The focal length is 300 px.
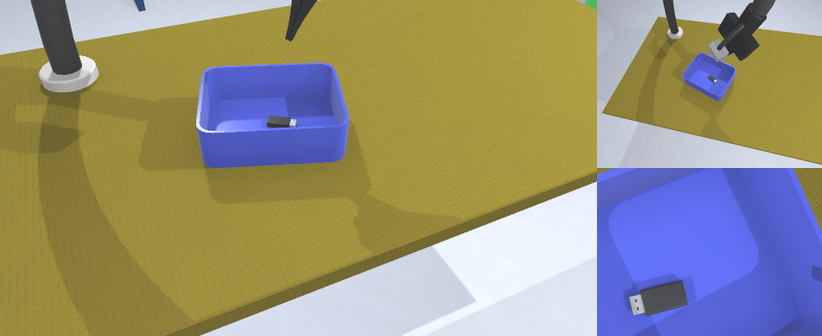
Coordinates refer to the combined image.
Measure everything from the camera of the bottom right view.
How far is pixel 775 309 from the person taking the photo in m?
0.267

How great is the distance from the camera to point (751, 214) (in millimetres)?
270

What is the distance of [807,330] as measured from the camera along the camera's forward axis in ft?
0.787

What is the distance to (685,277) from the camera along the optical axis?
244mm

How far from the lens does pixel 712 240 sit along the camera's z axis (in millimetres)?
255

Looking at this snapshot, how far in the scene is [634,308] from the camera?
22.1cm
